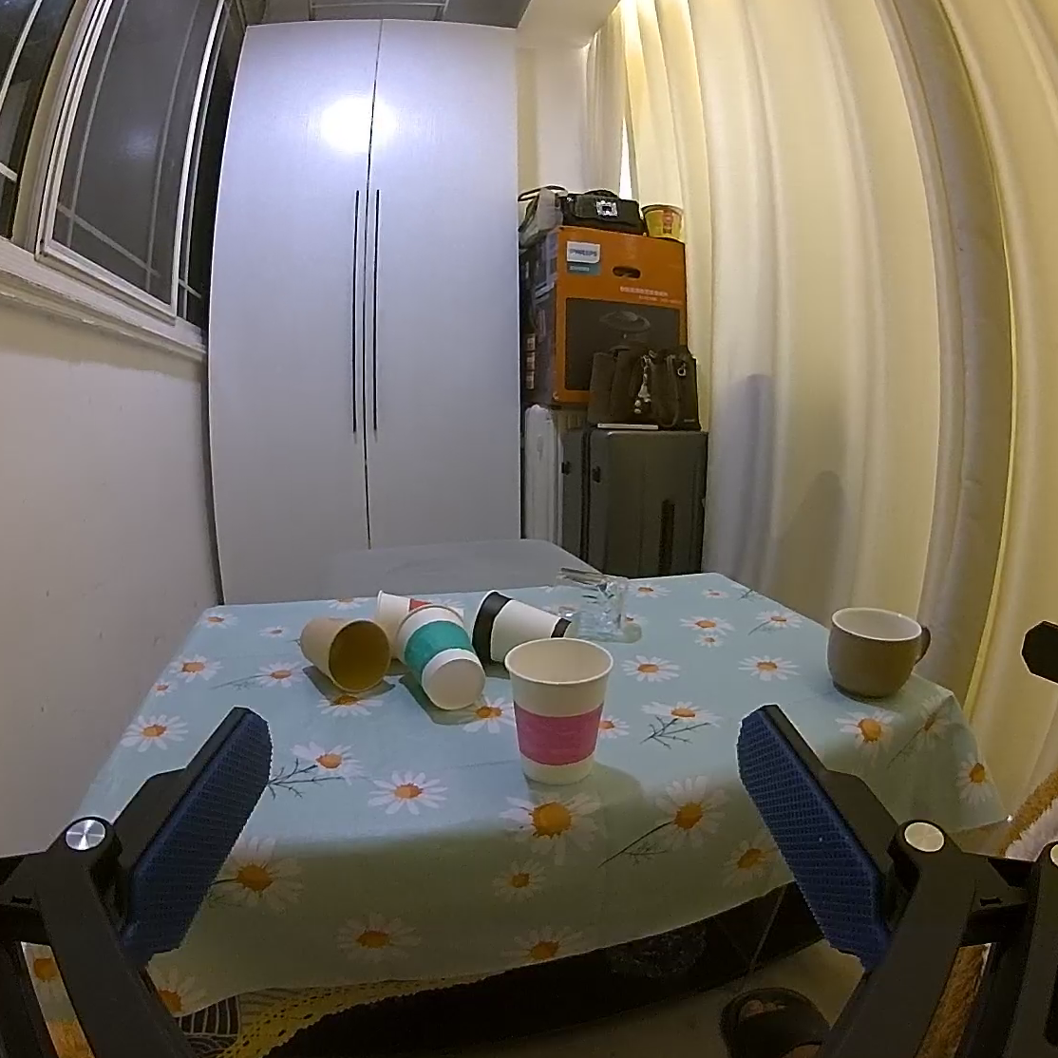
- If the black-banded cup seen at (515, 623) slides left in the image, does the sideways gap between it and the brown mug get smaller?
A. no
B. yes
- A
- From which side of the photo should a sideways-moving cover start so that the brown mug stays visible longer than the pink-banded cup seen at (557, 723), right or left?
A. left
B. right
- A
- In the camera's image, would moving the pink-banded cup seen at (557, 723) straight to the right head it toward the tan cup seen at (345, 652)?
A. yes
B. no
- B
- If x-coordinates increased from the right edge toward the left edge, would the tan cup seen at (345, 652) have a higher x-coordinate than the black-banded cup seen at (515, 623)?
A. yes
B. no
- A
